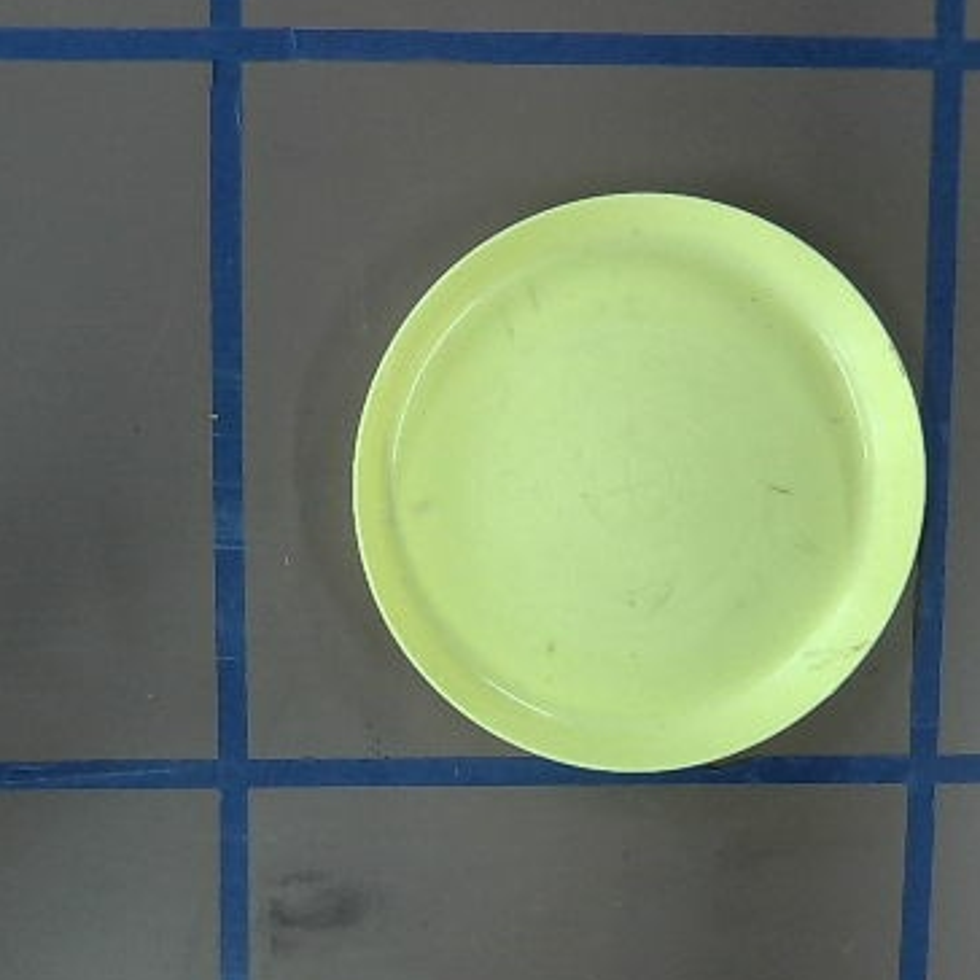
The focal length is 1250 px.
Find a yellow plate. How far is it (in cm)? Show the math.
Pixel: (642, 472)
Opposite edges: (638, 195), (638, 768)
Size in pixels = 768 - 195 = 573 px
True size ≈ 18.6 cm
Distance from the camera = focal length · true size / size in pixels = 1250 · 18.6 / 573 = 40.6 cm
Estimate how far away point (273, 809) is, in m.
0.426
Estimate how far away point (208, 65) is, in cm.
40.0
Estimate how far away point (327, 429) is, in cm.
41.3
